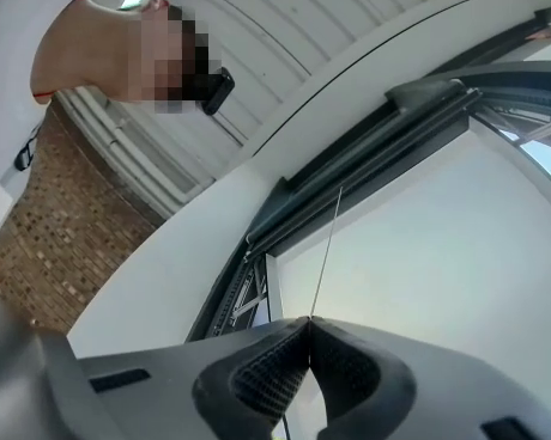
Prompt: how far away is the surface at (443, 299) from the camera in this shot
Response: 23.6 cm

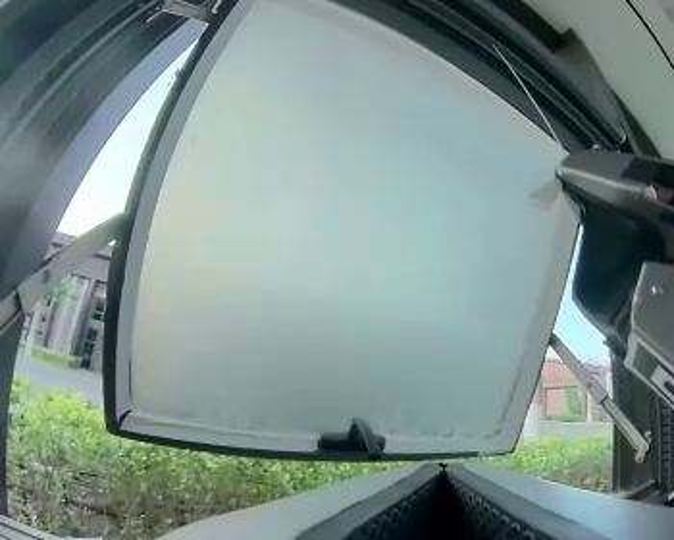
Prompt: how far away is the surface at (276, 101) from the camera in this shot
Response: 46.1 cm

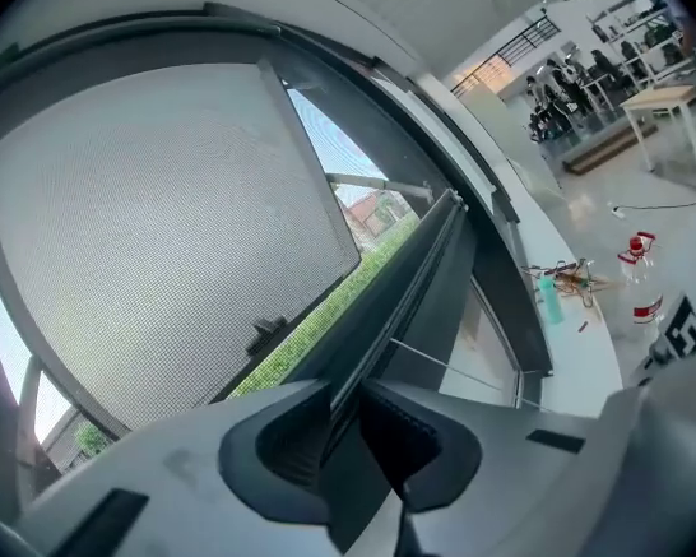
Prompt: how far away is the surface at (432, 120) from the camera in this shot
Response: 138.0 cm

